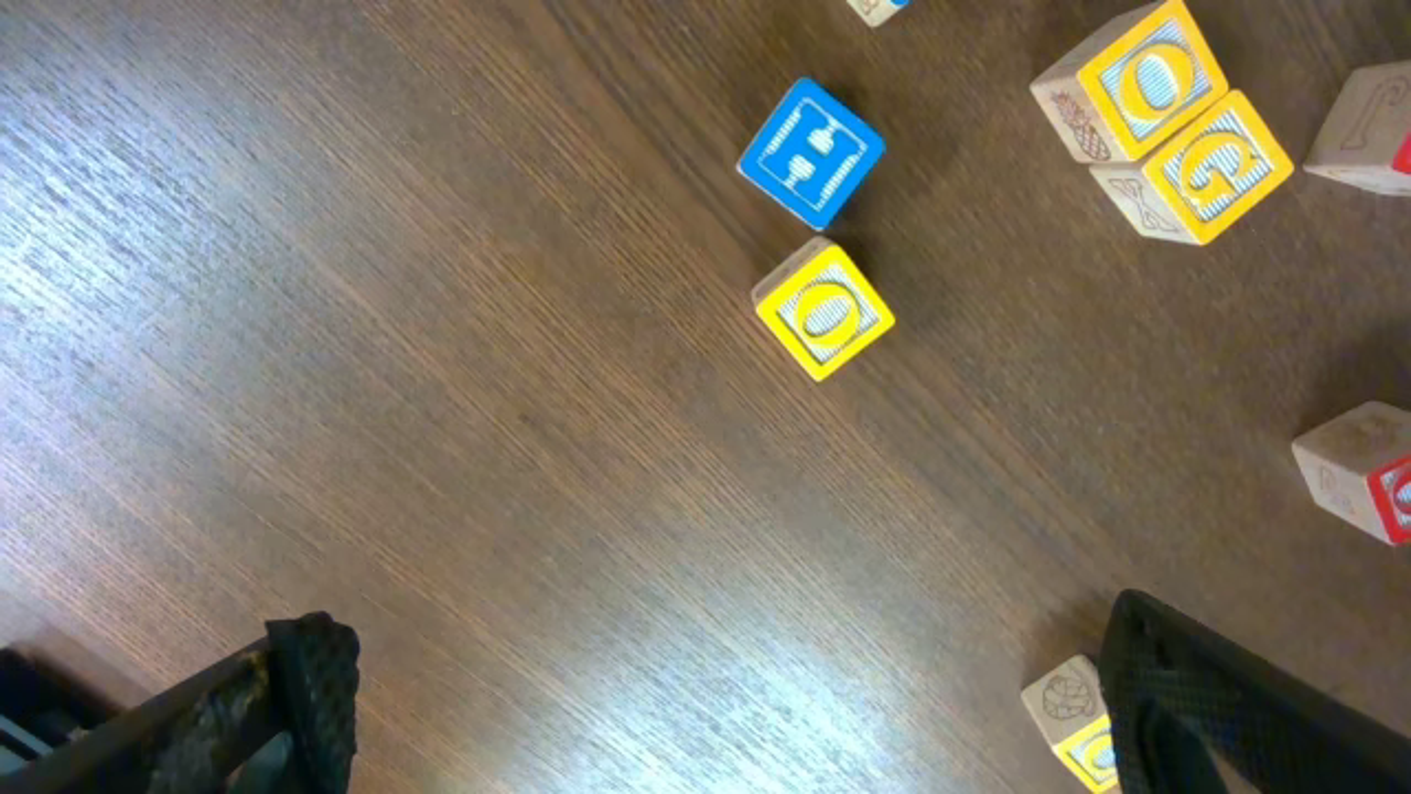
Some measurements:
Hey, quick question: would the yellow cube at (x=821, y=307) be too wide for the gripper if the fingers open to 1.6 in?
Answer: No
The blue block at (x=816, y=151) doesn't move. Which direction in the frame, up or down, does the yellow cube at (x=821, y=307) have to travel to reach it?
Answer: up
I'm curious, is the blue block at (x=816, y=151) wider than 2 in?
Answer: No
